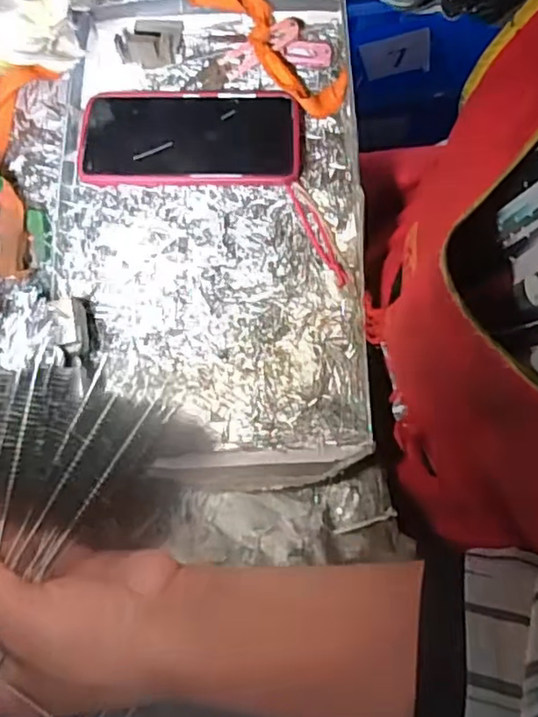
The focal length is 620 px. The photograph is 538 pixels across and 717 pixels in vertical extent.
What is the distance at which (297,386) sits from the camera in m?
0.433

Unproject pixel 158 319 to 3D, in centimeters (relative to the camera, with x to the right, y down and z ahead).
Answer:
(-7.4, -3.4, 43.7)

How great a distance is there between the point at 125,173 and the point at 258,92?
0.121 m

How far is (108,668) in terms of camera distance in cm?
29.0

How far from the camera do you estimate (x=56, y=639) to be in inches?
11.66

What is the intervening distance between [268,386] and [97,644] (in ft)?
0.609

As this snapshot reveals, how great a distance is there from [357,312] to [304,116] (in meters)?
0.159

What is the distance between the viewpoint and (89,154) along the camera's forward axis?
0.440 meters

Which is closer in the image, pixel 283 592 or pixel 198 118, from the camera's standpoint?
pixel 283 592

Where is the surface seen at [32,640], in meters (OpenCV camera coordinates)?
(-0.096, 0.109, 0.298)

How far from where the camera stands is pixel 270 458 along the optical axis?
0.422 m

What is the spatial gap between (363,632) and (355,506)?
0.406 ft

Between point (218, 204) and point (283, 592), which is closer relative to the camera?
point (283, 592)

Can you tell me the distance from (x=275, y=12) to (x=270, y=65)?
54mm

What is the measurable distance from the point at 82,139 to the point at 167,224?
0.312 ft

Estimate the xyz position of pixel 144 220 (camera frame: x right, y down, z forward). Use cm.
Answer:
(-8.7, -10.4, 43.7)

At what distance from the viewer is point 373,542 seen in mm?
414

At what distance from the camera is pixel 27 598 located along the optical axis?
304mm

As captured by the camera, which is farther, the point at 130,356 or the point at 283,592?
the point at 130,356

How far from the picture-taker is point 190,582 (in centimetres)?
31.2

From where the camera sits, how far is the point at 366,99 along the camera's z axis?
0.918 metres
